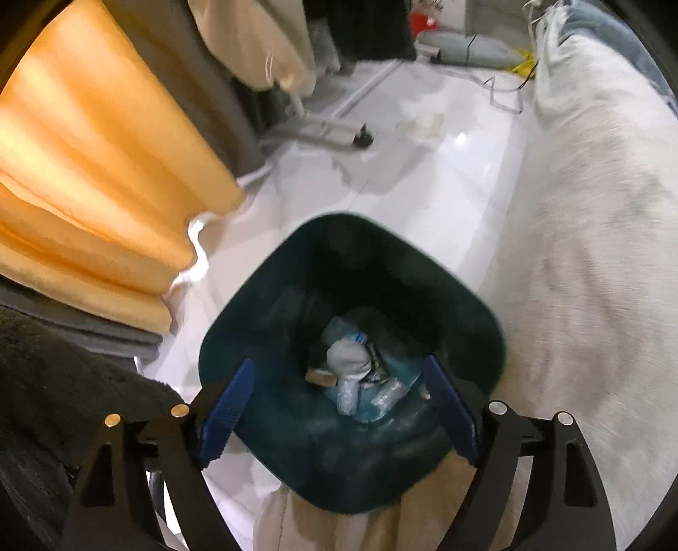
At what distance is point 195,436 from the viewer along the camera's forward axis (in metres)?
0.061

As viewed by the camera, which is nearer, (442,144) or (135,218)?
(135,218)

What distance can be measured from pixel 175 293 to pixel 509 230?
0.745 metres

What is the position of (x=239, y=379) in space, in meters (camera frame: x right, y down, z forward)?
(-0.038, 0.036, 0.091)

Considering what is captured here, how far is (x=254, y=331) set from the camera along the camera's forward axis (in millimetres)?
269

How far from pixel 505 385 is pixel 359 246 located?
7.24 inches

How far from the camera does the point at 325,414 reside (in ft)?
1.370

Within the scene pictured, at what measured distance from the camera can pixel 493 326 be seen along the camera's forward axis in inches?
6.95

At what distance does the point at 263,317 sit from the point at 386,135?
593mm

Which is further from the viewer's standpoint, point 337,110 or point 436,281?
point 337,110

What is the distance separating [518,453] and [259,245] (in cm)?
59.3

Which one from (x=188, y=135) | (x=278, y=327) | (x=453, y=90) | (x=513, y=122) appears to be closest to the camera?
(x=278, y=327)

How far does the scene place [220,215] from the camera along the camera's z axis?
589 millimetres

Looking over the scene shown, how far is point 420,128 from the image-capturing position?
1.978 ft

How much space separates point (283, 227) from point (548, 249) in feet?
1.708

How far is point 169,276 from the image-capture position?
1.776 feet

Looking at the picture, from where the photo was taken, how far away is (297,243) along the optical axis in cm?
23.5

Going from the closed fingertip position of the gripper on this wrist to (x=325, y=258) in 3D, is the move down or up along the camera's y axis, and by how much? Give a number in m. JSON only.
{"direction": "up", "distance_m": 0.067}

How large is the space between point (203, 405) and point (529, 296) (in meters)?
0.223

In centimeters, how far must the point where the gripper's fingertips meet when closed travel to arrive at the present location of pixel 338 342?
30.9

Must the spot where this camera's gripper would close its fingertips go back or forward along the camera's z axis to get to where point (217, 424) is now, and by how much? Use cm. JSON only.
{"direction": "back", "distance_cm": 6.0}

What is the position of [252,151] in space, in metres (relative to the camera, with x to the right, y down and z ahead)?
(-0.216, -0.338, 0.565)

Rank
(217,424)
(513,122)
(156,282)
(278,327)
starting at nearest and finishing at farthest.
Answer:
(217,424)
(278,327)
(156,282)
(513,122)

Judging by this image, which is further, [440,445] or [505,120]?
[505,120]

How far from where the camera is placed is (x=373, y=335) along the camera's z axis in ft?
1.486

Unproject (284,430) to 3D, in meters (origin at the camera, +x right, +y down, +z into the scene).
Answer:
(-0.062, 0.165, 0.261)

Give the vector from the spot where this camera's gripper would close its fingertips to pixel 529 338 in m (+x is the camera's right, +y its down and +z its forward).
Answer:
(0.131, -0.001, 0.013)
